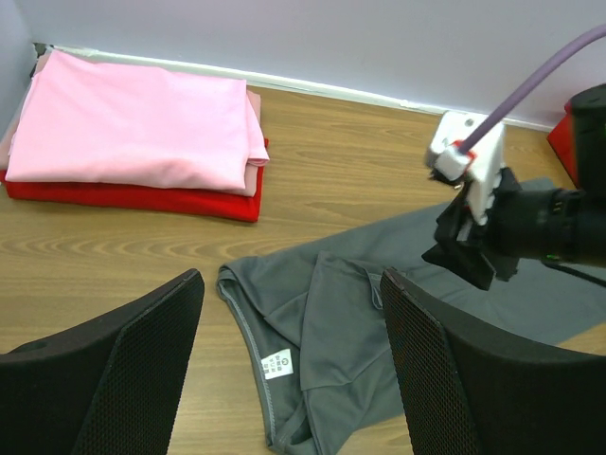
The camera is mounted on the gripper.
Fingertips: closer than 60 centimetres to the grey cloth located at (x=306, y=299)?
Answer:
Yes
